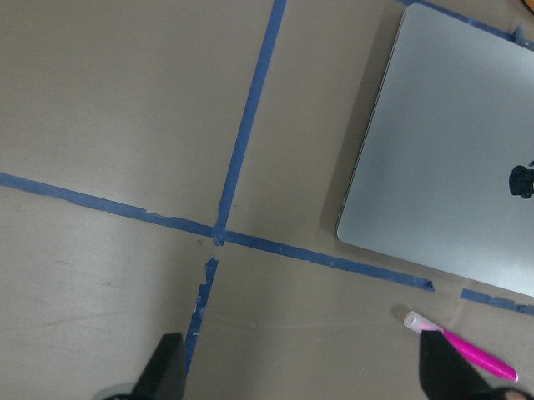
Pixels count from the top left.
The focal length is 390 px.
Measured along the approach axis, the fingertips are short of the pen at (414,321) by 20 cm.
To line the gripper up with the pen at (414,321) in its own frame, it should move 13 cm right and 8 cm down.
